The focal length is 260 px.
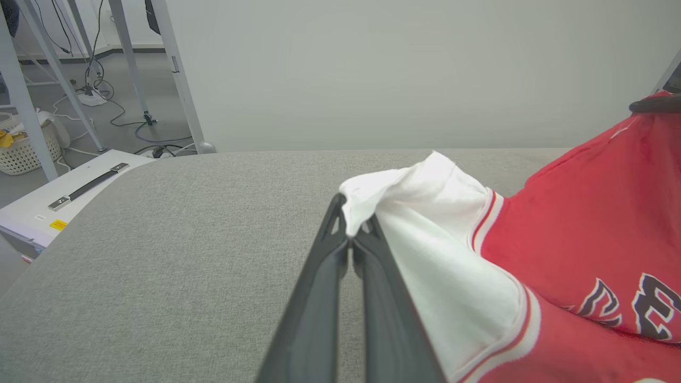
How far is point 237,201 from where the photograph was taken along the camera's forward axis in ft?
1.00

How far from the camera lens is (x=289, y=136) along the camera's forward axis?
0.65 meters

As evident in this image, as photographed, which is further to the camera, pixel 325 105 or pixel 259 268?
pixel 325 105

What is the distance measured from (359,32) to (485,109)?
14.43 inches

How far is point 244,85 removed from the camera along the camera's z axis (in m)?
0.57

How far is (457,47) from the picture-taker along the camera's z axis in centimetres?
56.3

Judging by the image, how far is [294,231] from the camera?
0.27 m

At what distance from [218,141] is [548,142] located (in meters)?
0.85

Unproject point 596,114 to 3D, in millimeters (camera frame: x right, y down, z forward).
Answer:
(628, -169, 611)

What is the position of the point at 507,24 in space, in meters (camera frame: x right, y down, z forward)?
(0.356, -0.340, 0.540)

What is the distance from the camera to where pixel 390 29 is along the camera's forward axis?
537 millimetres

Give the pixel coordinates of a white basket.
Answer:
(27, 152)

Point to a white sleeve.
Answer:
[420, 212]

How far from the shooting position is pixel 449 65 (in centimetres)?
58.4

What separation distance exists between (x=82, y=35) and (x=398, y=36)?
211.1cm

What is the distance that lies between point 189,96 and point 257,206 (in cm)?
43.0

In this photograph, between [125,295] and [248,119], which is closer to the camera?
[125,295]

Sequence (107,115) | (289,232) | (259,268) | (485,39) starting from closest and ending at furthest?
1. (259,268)
2. (289,232)
3. (485,39)
4. (107,115)

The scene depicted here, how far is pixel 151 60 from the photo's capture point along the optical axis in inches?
81.54
